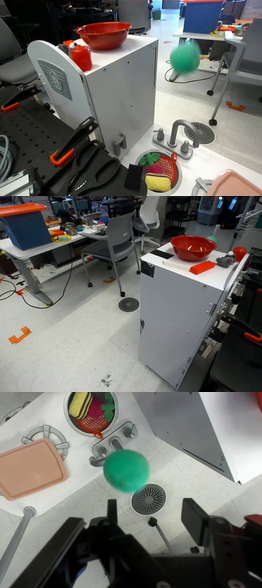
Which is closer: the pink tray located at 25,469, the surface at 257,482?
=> The pink tray located at 25,469.
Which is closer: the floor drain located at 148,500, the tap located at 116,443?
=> The tap.
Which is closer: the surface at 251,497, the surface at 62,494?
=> The surface at 62,494.
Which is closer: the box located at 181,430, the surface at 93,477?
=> The box located at 181,430.
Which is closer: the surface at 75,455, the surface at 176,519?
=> The surface at 75,455.
